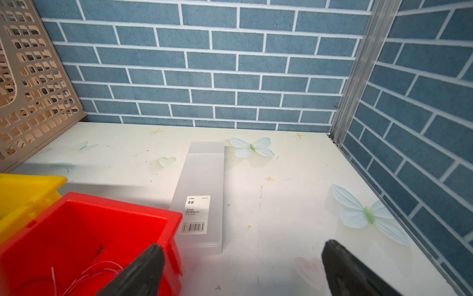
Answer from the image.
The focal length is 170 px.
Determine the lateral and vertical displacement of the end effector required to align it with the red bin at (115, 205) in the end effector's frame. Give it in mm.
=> The in-plane displacement from the gripper axis to the red bin at (115, 205) amounts to 118 millimetres left and 23 millimetres down.
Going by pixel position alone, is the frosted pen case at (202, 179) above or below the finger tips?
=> In the image, the frosted pen case at (202, 179) is above the finger tips.
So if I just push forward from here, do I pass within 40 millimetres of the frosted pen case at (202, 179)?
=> No.
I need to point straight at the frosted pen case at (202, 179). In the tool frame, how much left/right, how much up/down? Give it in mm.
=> The alignment correction needed for the frosted pen case at (202, 179) in the end effector's frame is 62 millimetres left and 71 millimetres down.
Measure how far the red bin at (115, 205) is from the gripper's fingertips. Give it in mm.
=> The Euclidean distance from the gripper fingertips to the red bin is 133 millimetres.
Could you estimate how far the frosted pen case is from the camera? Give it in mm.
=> In this image, the depth of the frosted pen case is roughly 275 millimetres.
